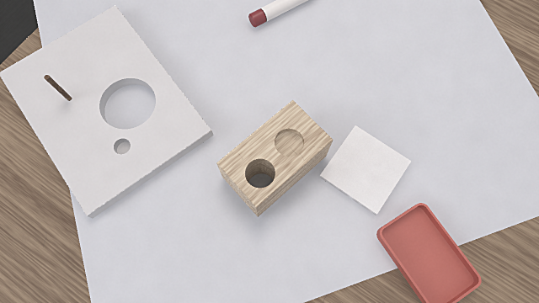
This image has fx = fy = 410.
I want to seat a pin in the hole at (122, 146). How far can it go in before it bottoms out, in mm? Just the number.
8
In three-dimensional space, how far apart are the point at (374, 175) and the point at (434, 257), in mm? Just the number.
77
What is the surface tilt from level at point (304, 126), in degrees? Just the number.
0
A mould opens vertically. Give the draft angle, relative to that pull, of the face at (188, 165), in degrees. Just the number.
90
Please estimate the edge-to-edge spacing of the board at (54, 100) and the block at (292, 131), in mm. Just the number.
33
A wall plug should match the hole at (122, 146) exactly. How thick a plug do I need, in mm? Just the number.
14
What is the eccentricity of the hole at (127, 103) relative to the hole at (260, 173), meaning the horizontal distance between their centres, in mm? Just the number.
132
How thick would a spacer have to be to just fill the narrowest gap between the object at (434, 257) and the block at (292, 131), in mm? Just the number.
71
